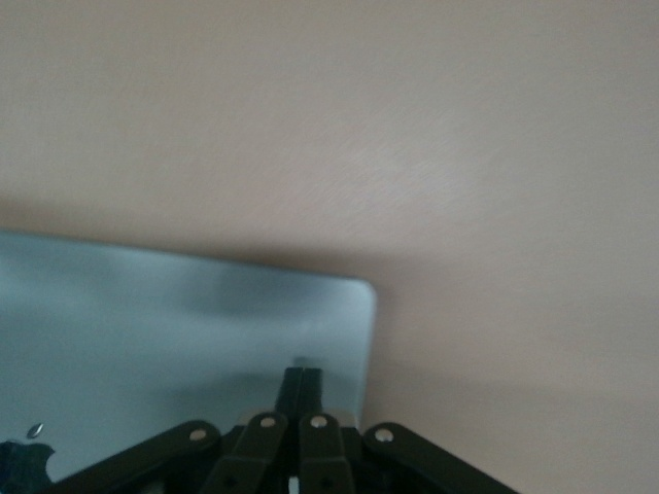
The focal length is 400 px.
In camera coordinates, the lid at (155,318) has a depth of 18.0 cm.
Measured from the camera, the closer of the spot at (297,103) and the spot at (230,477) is the spot at (230,477).
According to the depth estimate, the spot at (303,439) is 10.9 cm from the camera.
